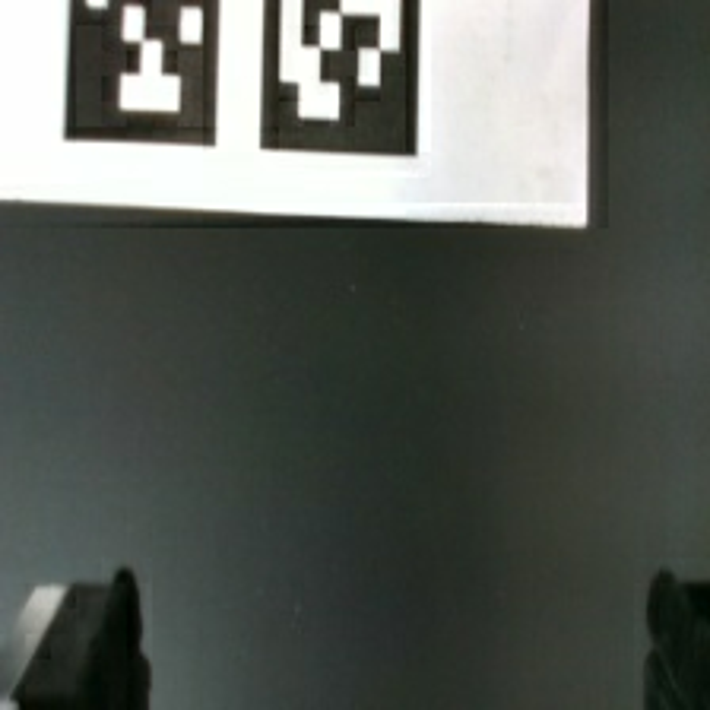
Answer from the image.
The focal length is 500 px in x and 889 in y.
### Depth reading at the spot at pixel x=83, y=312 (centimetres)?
about 15.4 centimeters

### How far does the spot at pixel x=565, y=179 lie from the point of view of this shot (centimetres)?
about 15.0 centimeters

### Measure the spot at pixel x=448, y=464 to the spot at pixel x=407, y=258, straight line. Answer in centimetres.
about 3.7 centimeters

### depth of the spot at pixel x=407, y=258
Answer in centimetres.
about 15.1 centimeters

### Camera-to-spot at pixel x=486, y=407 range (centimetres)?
about 14.9 centimeters

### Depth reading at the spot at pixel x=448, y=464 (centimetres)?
about 14.9 centimeters

